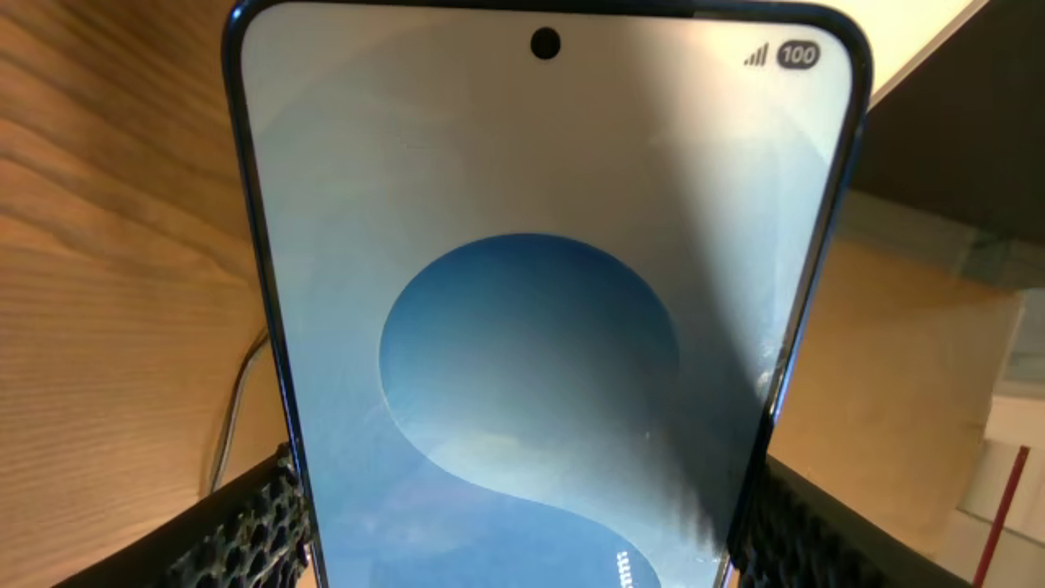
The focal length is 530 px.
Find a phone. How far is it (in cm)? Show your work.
Location: (546, 170)
Edge pixels: (265, 294), (809, 294)
Size in pixels = 809 - 265 = 544 px
Actual size ~ 7.6 cm
Depth = focal length * actual size / size in pixels = 530 * 7.6 / 544 = 7.4 cm
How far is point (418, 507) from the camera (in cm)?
8.9
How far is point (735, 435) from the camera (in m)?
0.082
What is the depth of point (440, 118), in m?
0.065
